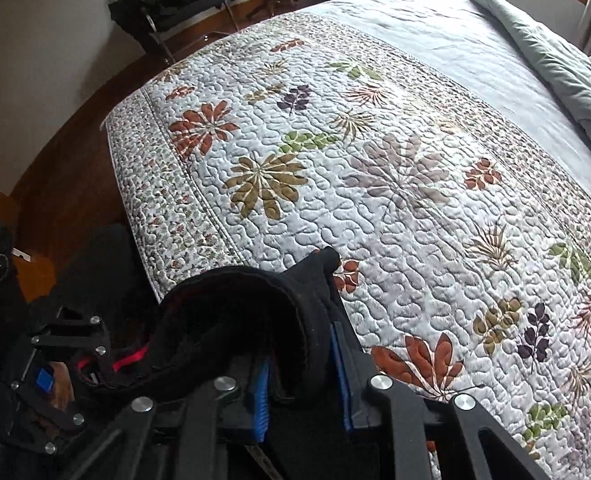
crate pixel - Not in view
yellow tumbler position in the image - Can't see any yellow tumbler
sensor-to-spot at (313, 465) distance - 267mm
can see the floral quilt - Yes
3D distance between the spot at (87, 111) and the spot at (189, 144) - 2200mm
